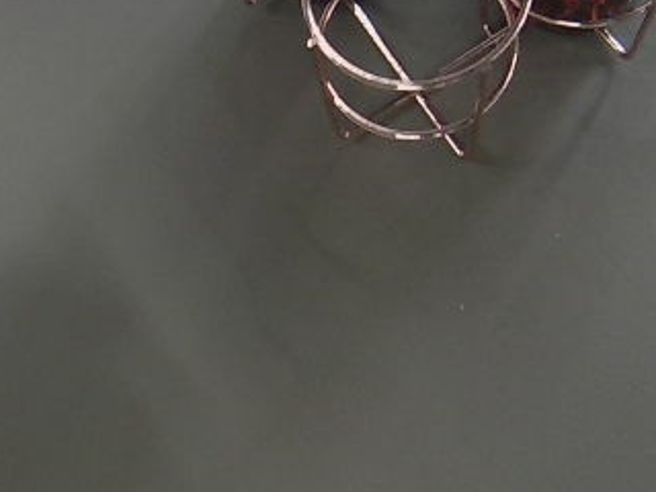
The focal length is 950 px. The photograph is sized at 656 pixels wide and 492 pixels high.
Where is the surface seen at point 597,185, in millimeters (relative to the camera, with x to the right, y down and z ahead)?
(122, -28, 455)

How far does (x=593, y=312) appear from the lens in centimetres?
44.2

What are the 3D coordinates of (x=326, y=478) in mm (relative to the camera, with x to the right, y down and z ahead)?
(-1, 102, 428)

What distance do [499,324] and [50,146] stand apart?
23.1 cm

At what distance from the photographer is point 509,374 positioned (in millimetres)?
437

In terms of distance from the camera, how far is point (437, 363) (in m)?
0.438

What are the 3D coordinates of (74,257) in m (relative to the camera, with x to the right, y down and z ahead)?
(-0.122, 0.006, 0.451)

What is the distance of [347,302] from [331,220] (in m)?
0.039

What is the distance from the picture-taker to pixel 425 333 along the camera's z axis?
17.37 inches

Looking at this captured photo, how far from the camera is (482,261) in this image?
17.63 inches

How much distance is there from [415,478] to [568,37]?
0.717ft

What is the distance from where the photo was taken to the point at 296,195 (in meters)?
0.455

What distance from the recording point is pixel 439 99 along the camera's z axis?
1.521 ft

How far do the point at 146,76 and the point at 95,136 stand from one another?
40 millimetres

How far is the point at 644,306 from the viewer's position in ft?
1.453

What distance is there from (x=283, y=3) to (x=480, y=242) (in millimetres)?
153

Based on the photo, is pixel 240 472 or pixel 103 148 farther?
pixel 103 148

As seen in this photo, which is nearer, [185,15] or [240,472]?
[240,472]

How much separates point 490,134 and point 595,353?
10.9cm

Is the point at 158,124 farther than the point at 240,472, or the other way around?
the point at 158,124

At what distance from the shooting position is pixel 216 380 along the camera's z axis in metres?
0.438
